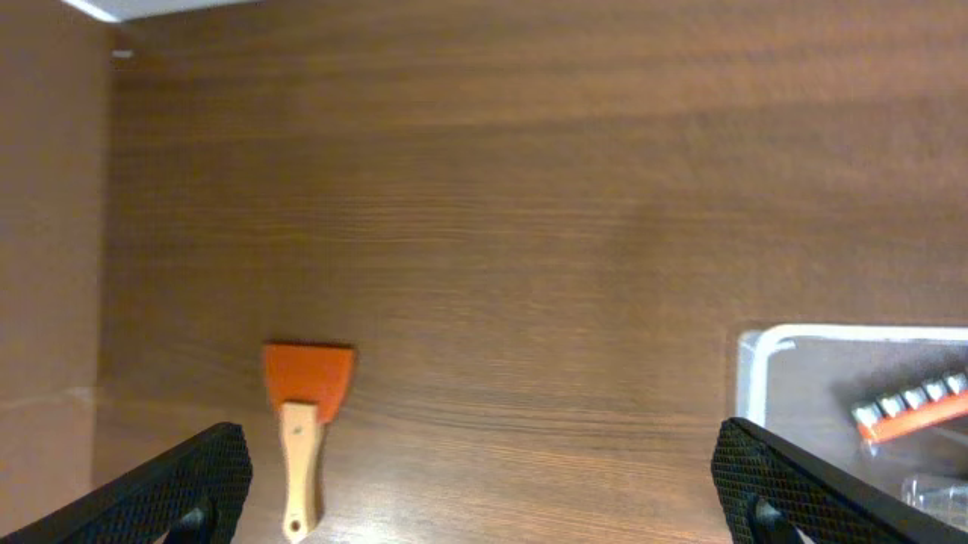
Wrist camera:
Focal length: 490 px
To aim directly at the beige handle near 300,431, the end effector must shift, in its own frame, down.
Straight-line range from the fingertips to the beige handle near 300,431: 16.3 in.
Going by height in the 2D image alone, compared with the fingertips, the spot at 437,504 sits lower.
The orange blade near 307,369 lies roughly 16.1 in from the fingertips.
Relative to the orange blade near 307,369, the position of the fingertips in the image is lower.
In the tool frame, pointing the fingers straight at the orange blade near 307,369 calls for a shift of 6.6 in left and 8.4 in down.
